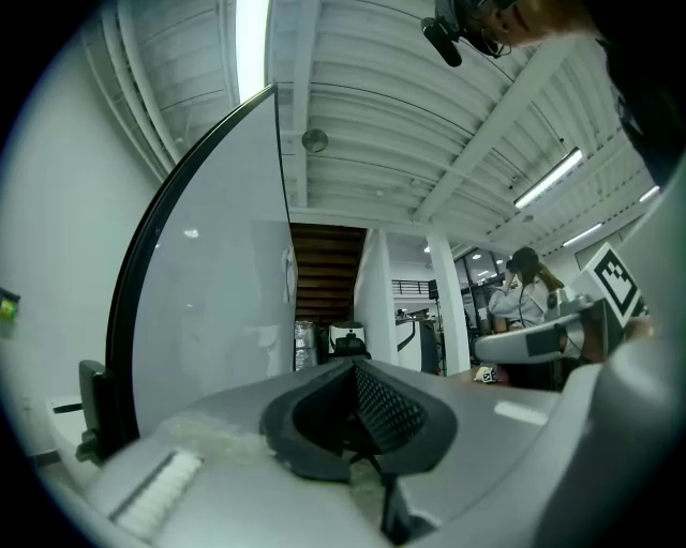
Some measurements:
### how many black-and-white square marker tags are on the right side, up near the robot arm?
There is one large tag there.

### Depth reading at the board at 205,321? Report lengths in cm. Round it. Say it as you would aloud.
Seventeen centimetres

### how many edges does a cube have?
12 edges

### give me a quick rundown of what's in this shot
A fisheye view of a white industrial-style room from a grey gripper, with a big black-framed whiteboard on the left, brown stairs at the back, and a person with long hair near some equipment on the right.

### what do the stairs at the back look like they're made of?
Brown wood, by the look of it

